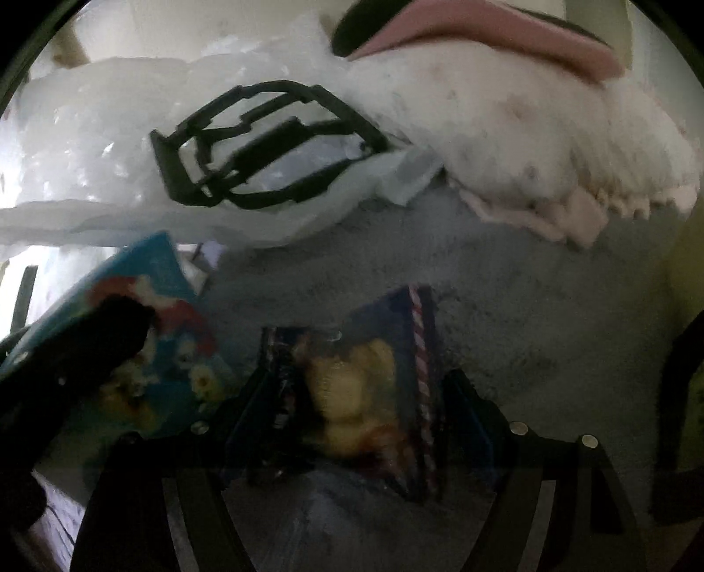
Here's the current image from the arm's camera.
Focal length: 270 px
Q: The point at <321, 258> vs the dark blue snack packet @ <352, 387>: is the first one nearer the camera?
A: no
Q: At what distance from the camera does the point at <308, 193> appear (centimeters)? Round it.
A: ~17 cm
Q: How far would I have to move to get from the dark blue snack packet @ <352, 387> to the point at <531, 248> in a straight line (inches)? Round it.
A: ~6 in
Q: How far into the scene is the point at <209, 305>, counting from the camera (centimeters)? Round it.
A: ~14 cm
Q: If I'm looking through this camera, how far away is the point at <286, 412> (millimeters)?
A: ~95 mm
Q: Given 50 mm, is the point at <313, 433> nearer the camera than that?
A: no
